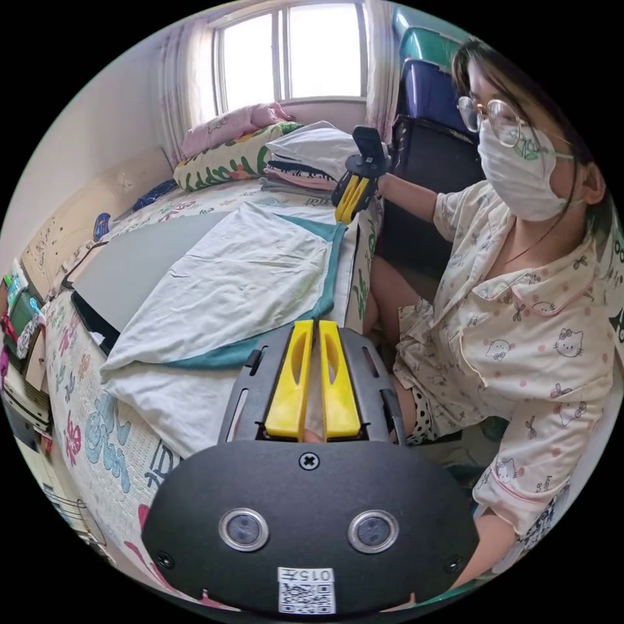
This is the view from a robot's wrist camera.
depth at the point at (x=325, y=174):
64.8 cm
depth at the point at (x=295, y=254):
41.8 cm
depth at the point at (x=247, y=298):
34.0 cm
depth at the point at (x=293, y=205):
66.7 cm
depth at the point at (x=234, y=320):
31.2 cm
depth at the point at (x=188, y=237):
51.4 cm
